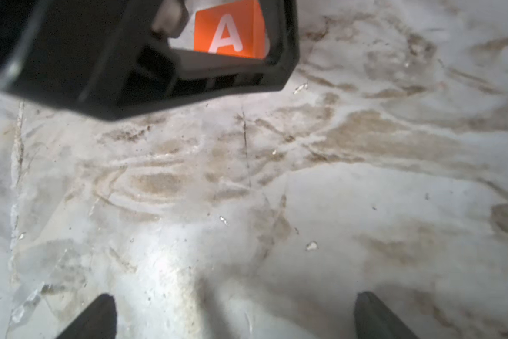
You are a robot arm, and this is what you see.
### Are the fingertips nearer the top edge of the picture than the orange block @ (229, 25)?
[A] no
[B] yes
[A]

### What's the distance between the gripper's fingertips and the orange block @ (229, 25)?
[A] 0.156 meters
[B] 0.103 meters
[B]

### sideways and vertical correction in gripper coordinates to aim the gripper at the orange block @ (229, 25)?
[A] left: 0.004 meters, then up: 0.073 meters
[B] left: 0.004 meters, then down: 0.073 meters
[A]

